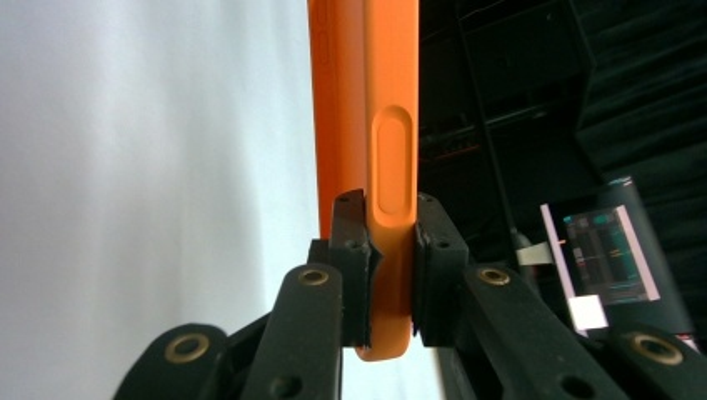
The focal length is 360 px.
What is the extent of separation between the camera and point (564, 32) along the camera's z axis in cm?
144.1

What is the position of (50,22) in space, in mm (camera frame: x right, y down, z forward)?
(-111, -65, 132)

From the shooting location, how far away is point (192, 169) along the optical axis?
0.174m

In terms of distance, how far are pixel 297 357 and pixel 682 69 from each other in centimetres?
255.9

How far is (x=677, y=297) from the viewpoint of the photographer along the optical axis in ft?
4.320

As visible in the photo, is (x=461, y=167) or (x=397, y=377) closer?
(x=397, y=377)

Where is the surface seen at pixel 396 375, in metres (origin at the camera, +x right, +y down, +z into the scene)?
(0.039, 0.159, 0.324)

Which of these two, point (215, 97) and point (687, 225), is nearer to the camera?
point (215, 97)

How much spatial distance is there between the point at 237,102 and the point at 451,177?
1.877 metres

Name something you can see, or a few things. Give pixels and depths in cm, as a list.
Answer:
- lit screen (604,250): 143.8 cm
- case (384,167): 7.8 cm

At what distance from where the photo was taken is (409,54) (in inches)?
2.78

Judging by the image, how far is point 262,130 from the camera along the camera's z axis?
23.5cm

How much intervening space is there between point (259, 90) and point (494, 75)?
1.520 meters

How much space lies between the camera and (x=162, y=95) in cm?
16.9

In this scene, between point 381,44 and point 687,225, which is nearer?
point 381,44

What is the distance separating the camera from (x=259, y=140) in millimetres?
229

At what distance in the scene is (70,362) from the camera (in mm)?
111

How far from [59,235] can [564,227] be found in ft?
5.623
